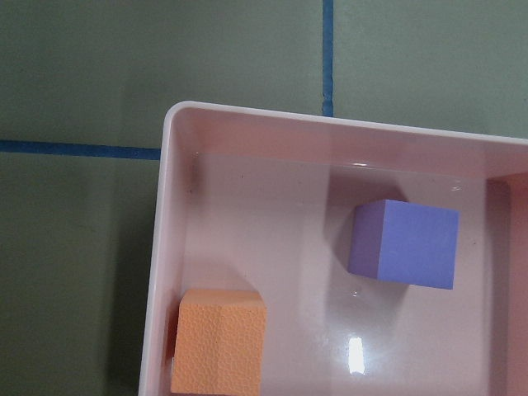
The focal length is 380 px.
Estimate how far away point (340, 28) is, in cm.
36.4
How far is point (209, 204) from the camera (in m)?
0.333
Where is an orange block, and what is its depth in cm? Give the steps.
Location: (220, 322)
Edges: (177, 338), (262, 346)
Span in pixels = sqrt((262 - 177)^2 + (346 - 338)^2) = 85 px
Real span: about 5.9 cm
Depth = focal length * real span / span in pixels = 380 * 5.9 / 85 = 26.4 cm
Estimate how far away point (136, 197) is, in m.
0.327
